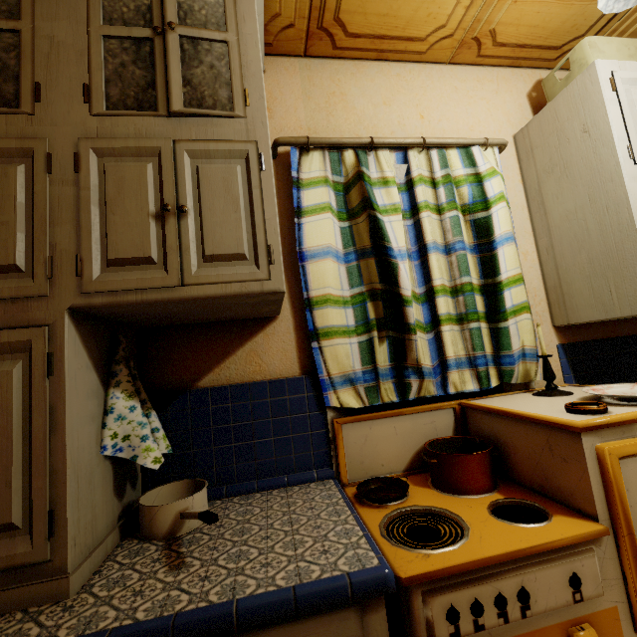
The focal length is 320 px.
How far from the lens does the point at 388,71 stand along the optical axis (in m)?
1.78

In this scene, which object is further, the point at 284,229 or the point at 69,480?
the point at 284,229

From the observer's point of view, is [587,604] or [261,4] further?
[261,4]

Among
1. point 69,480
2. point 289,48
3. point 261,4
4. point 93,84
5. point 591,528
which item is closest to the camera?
point 69,480

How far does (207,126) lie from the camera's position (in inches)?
40.6

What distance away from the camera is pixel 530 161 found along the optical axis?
1.75m

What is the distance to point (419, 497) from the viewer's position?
1191 millimetres

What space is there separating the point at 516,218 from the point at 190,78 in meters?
1.70

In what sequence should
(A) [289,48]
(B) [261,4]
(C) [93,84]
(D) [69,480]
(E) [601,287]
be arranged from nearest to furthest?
(D) [69,480] → (C) [93,84] → (B) [261,4] → (E) [601,287] → (A) [289,48]

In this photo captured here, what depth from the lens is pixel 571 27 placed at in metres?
1.71

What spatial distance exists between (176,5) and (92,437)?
55.9 inches

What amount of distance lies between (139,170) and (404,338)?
1176mm

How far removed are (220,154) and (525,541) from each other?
1.45m

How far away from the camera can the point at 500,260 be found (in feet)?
5.16

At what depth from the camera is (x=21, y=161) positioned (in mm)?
932

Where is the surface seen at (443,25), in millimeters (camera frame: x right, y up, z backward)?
(635, 1491, -1620)

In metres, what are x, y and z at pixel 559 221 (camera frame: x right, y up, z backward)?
(1.22, 0.49, -1.62)

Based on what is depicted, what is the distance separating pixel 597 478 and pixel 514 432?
0.94 feet

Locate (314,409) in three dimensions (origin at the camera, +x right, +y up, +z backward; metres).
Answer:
(-0.02, -0.41, -1.42)

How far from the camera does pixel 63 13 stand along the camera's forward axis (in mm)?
1010

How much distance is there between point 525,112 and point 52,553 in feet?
9.30

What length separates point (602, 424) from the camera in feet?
3.06
